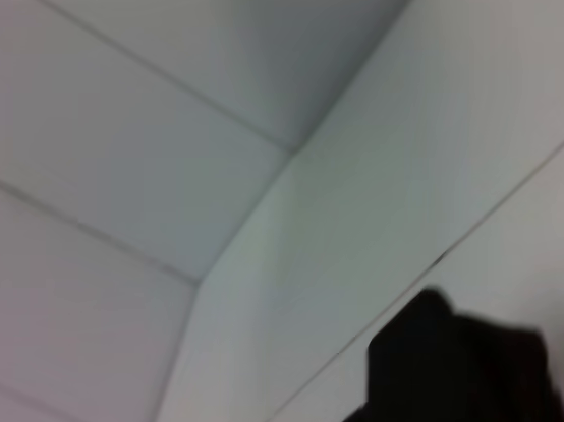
Measured from the camera, the farther of the point at x=273, y=134 and the point at x=505, y=245 is the point at x=273, y=134.
Comparing the point at x=306, y=47 and the point at x=510, y=20, the smaller distance from the camera belongs to the point at x=510, y=20.
From the lens, the point at x=248, y=251 is about 107.4 cm away.
Seen from the camera, the point at x=135, y=166 lies at a depth of 117.3 cm.
The camera sees the point at x=170, y=83 at a depth of 106.5 cm.
The real-world distance between the point at x=170, y=83 and the point at x=273, y=134 is approximately 19.9 cm.
In the real scene, the point at x=505, y=245 and the point at x=306, y=47 are separated by 67.5 cm, point to point.
